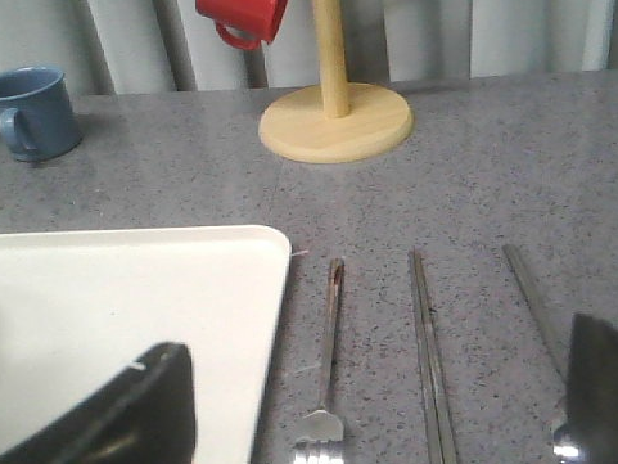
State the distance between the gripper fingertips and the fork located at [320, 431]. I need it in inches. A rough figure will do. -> 9
